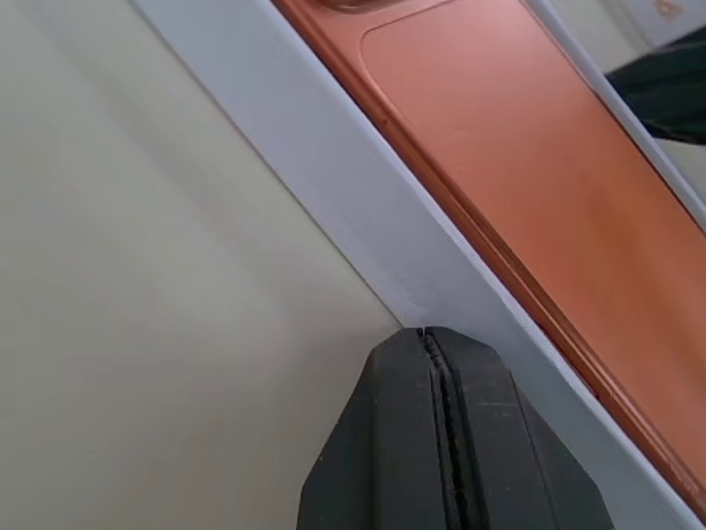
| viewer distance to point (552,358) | 8.9 centimetres |
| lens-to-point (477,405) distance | 6.8 centimetres |
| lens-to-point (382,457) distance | 6.2 centimetres |
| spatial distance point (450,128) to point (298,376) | 4.8 centimetres |
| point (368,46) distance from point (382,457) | 6.8 centimetres |
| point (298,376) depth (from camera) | 9.2 centimetres |
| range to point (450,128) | 10.5 centimetres |
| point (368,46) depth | 10.3 centimetres |
